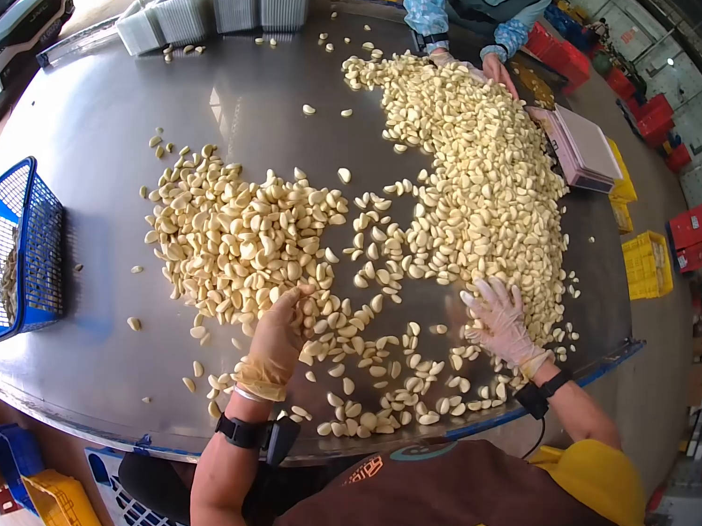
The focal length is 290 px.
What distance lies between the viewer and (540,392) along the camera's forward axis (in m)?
0.373

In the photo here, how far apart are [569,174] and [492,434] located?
137.6 centimetres

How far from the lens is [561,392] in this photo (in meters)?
0.338

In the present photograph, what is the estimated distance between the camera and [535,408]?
1.240 ft

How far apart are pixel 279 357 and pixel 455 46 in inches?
67.62

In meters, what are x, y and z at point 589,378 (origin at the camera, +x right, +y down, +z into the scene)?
(0.611, 0.293, 0.502)

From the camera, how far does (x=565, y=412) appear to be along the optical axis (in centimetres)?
31.7

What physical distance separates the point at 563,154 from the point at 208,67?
1.095 m

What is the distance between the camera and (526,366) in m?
0.407

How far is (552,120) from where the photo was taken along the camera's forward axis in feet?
2.174

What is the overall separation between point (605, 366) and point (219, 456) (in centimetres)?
89.4

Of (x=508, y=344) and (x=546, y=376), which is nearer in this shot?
(x=546, y=376)

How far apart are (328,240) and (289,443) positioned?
0.328 meters

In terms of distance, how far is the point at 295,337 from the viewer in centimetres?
37.8

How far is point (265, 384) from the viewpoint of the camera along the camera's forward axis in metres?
0.310

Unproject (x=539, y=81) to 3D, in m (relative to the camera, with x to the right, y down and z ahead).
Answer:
(0.825, -0.796, 0.867)

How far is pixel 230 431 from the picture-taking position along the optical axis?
0.936 ft

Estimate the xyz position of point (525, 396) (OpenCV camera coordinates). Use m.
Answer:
(0.310, 0.235, 0.403)

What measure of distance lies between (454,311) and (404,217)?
8.58 inches
